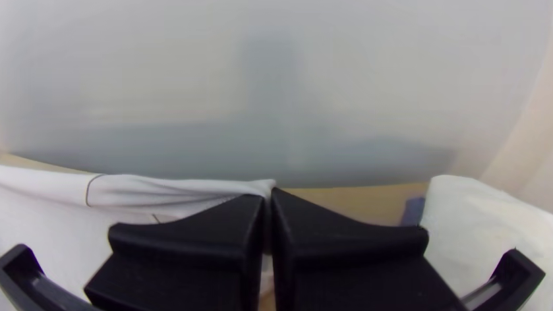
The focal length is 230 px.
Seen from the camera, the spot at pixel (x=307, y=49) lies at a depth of 22.1 cm.
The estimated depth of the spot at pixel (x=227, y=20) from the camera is 19.0 cm.
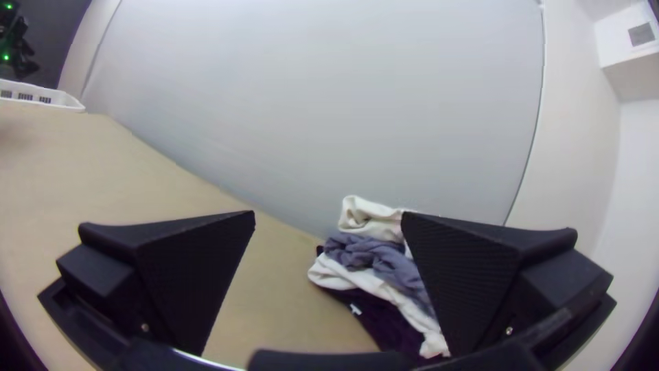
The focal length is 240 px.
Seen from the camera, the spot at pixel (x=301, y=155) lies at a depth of 60.8 cm.
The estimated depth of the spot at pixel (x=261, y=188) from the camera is 61.2 cm.
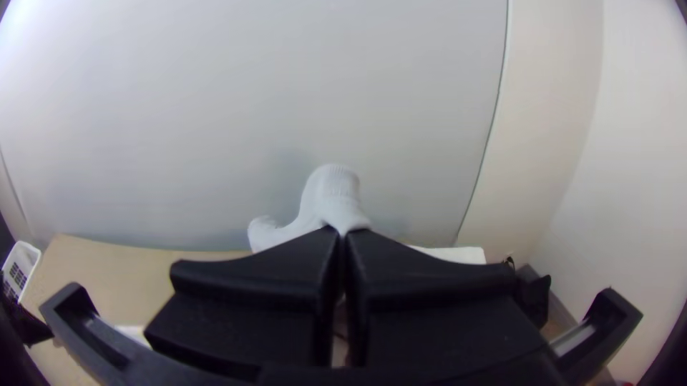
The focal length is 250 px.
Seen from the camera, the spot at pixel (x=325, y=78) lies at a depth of 45.4 cm.
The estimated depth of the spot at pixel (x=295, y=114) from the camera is 46.9 cm.
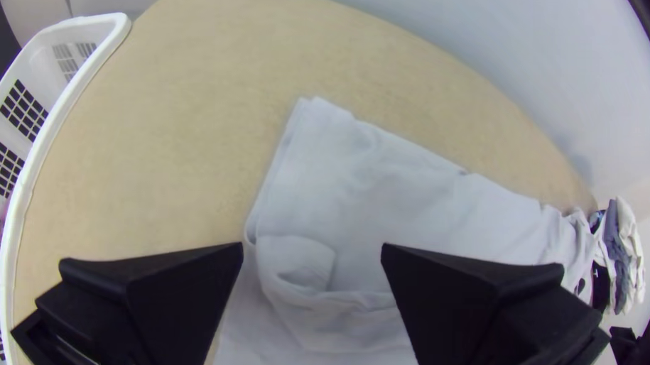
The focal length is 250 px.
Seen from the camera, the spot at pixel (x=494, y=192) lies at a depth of 21.4 cm.
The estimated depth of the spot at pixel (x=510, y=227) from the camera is 21.2 cm.
